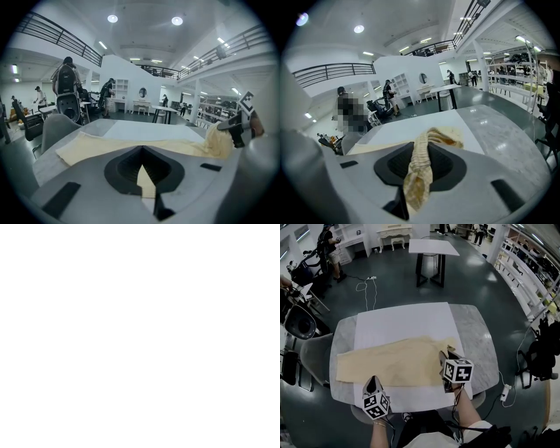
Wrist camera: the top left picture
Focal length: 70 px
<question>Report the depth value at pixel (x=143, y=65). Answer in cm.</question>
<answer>496.4 centimeters</answer>
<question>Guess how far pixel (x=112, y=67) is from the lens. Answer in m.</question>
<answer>3.484 meters</answer>
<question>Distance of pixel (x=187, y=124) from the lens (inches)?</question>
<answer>112.4 inches</answer>
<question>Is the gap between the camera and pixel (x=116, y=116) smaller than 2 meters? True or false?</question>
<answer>false</answer>
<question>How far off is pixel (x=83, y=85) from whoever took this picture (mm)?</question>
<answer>5638 millimeters</answer>
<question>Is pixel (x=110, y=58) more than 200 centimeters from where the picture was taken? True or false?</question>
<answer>true</answer>
